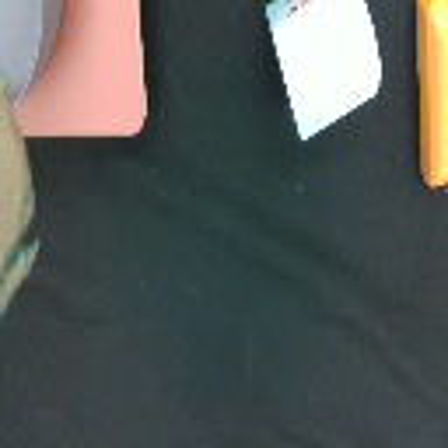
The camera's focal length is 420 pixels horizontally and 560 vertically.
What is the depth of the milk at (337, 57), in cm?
21.9
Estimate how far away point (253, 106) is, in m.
0.302
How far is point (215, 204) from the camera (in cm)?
32.6
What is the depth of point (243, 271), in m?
0.344
